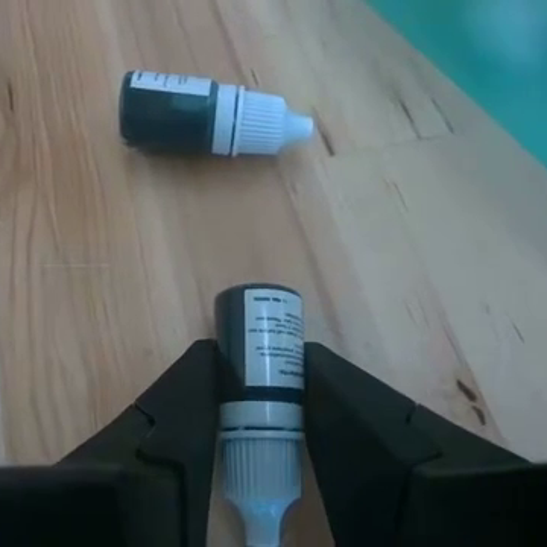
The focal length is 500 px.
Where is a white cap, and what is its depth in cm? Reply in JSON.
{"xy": [257, 123], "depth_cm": 12.3}
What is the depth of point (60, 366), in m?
0.11
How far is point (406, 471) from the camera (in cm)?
5.8
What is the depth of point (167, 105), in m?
0.12
